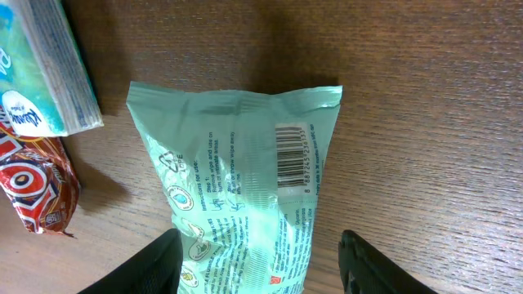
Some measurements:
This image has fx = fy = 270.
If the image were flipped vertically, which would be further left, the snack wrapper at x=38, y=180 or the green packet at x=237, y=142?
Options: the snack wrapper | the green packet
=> the snack wrapper
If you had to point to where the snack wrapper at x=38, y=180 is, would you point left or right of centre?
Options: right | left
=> left
